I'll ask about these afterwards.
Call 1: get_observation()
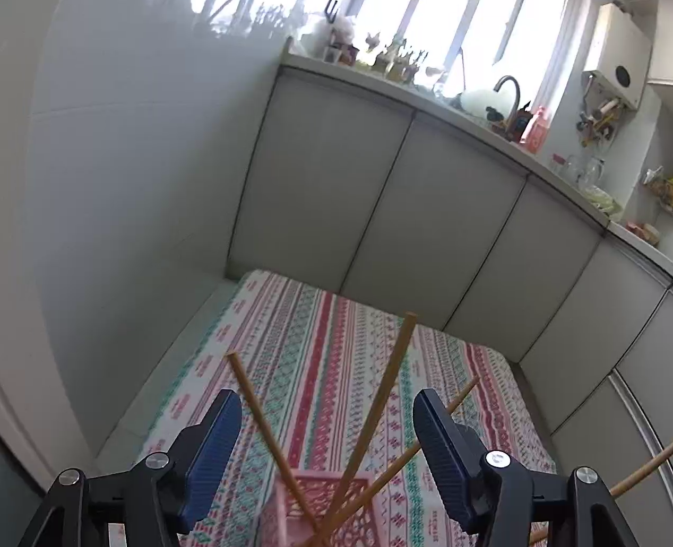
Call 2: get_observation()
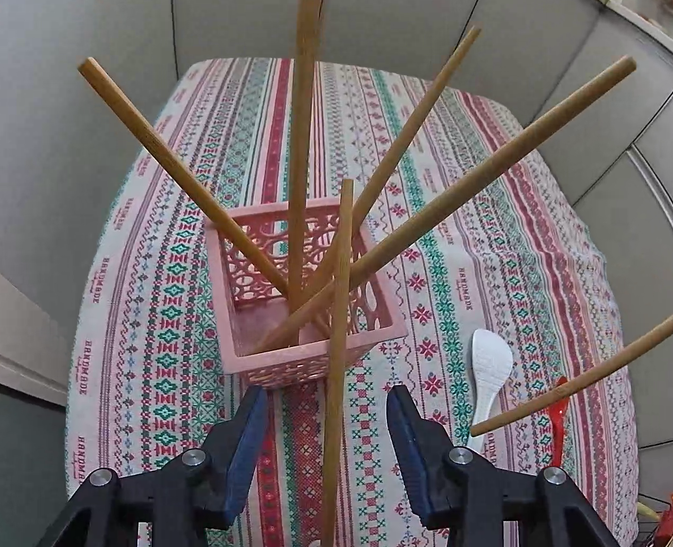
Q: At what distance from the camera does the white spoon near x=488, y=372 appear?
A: 23.6 cm
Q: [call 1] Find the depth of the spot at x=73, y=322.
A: 33.8 cm
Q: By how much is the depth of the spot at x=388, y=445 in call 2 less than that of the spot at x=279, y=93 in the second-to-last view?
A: 63.5 cm
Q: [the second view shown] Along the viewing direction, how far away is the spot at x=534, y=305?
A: 29.1 cm
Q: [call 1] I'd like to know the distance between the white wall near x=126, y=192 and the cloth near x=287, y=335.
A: 32.9 cm
